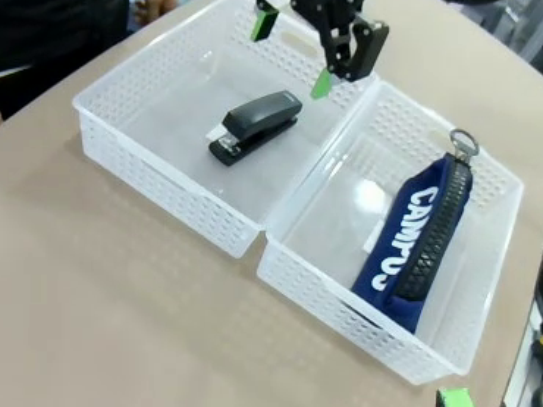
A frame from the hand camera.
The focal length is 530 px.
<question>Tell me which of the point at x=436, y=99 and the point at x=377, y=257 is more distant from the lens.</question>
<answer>the point at x=436, y=99</answer>
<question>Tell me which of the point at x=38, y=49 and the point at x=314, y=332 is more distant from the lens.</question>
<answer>the point at x=38, y=49</answer>
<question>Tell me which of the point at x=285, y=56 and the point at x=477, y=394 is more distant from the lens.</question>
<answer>the point at x=285, y=56</answer>
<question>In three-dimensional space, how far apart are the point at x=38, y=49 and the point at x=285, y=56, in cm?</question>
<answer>31.2 cm</answer>
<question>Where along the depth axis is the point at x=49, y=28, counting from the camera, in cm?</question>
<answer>60.0 cm</answer>
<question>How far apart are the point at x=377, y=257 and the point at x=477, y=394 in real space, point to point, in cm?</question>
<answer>18.1 cm</answer>
